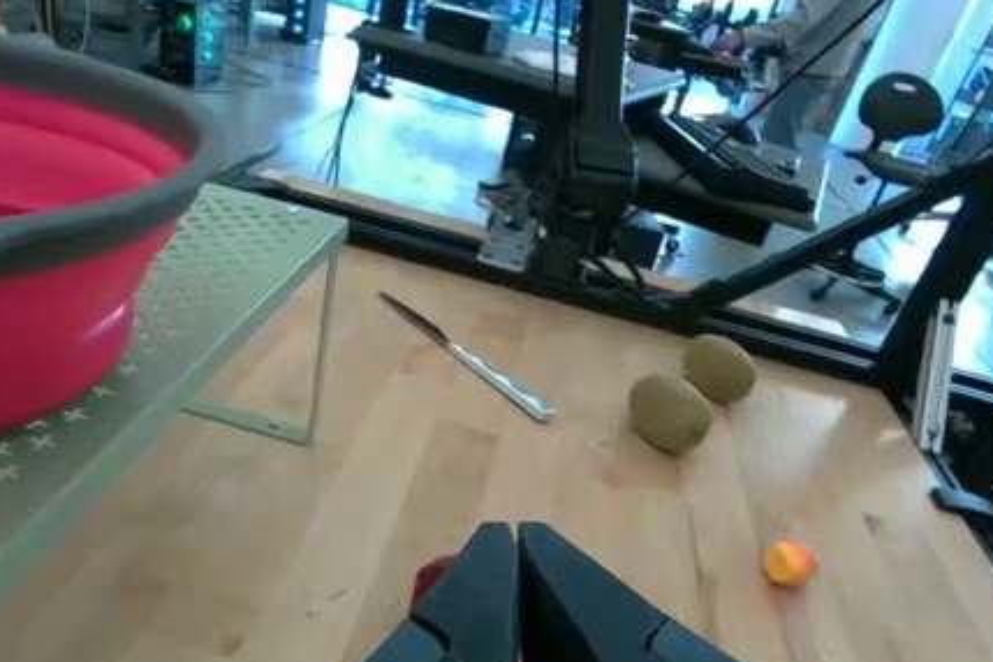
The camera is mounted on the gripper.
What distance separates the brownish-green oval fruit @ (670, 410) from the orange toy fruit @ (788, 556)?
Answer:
5.8in
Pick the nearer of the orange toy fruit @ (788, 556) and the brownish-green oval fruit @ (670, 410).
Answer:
The orange toy fruit
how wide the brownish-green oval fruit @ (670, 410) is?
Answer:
2.6in
